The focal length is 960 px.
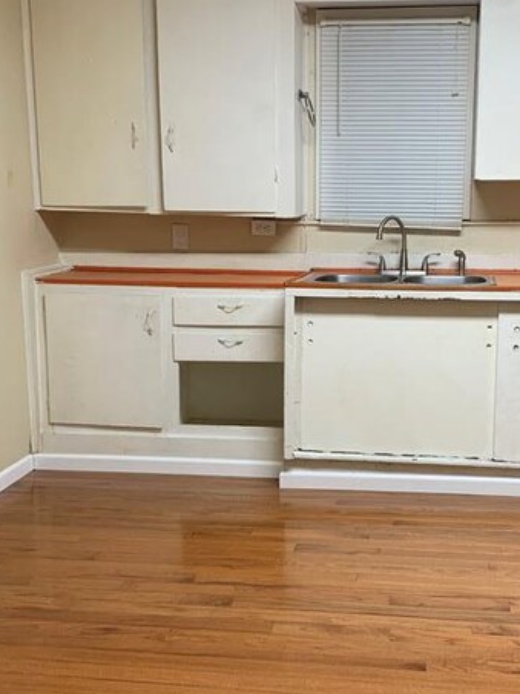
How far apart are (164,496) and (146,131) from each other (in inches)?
62.3

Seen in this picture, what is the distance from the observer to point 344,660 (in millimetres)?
2525

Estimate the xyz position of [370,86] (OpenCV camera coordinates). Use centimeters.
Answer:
(50, -117, 440)

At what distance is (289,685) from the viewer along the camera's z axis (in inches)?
94.4

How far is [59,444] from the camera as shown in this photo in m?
4.41

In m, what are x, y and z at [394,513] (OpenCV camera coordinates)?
(0.53, 0.65, 3.72)

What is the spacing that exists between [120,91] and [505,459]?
2267 millimetres

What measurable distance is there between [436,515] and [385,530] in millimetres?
275

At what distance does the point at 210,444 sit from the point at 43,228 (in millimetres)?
1290

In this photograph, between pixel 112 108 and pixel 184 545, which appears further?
pixel 112 108

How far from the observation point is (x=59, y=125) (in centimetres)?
435

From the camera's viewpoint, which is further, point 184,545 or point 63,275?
point 63,275

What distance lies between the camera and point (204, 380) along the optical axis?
187 inches

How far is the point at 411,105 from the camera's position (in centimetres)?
438

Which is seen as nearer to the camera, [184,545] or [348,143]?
[184,545]

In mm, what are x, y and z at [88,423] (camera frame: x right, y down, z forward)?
(-768, 344, 4365)

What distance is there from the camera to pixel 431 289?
149 inches

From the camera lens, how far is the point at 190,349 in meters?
4.22

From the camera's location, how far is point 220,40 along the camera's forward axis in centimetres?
415

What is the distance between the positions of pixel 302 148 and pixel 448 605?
7.64 feet

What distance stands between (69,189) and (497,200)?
1916mm
